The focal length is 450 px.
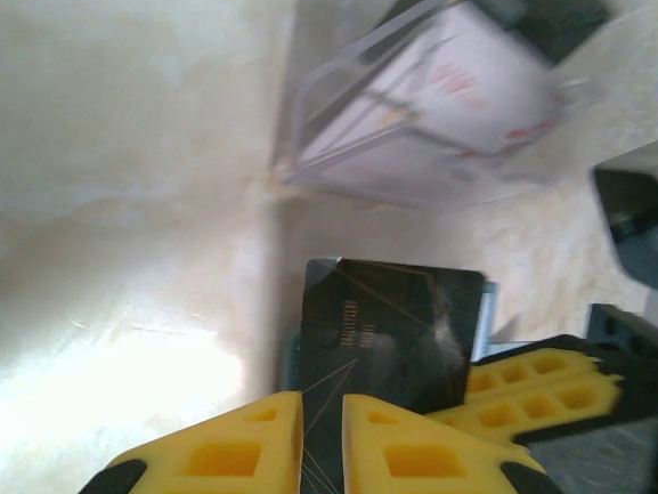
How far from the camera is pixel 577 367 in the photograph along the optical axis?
14.0 cm

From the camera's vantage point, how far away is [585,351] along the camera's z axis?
14.8cm

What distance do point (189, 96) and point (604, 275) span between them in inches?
17.65

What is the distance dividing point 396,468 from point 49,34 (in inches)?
4.29

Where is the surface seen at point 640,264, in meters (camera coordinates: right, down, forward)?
(0.095, 0.005, 0.138)

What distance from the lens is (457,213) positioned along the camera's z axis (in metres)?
0.224

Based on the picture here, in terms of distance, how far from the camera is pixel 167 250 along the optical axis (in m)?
0.122

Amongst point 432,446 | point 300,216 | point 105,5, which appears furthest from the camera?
point 300,216

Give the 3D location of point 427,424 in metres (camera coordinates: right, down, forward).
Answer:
(0.016, 0.030, 0.075)

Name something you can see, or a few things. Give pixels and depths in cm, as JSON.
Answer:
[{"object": "black credit card", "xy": [390, 333], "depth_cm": 13.5}]

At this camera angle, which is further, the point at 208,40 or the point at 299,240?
the point at 299,240

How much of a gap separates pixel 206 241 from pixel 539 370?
116 mm

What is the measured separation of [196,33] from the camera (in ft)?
0.381

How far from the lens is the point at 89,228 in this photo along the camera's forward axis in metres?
0.107

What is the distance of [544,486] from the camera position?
58 mm

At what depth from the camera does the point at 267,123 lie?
13.7 centimetres

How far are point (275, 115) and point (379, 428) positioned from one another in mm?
98
